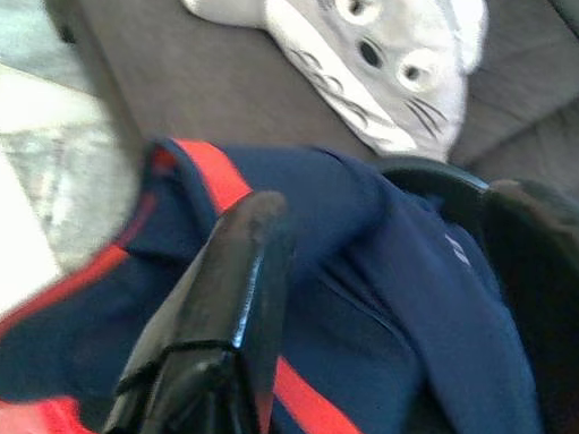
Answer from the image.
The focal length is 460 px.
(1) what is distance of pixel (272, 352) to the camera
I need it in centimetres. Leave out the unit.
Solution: 7.3
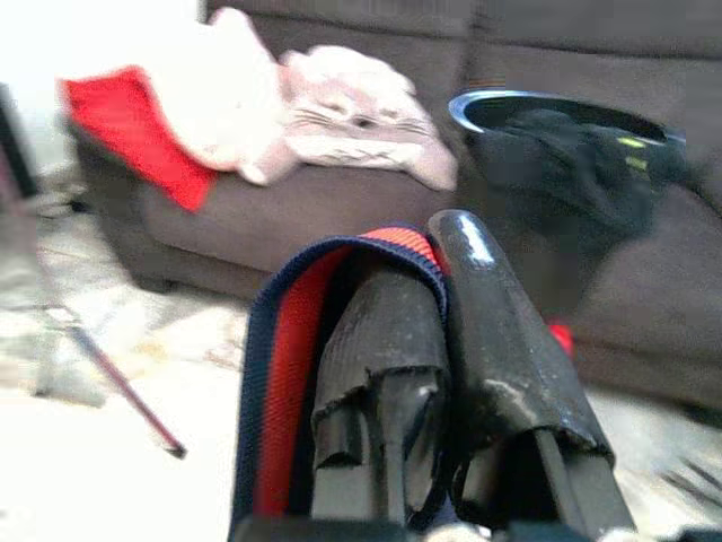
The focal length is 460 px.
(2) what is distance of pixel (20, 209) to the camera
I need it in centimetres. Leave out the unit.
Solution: 73.0
